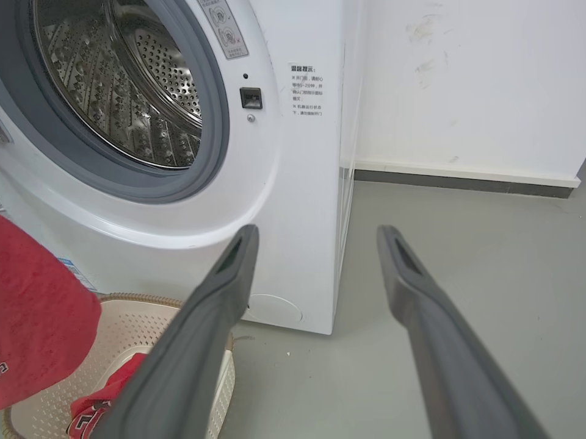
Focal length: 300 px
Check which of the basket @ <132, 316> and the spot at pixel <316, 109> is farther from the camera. basket @ <132, 316>
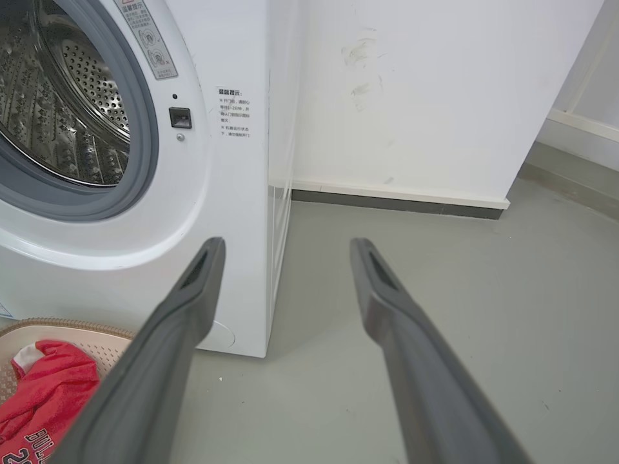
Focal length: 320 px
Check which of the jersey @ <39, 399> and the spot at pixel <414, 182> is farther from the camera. spot at pixel <414, 182>
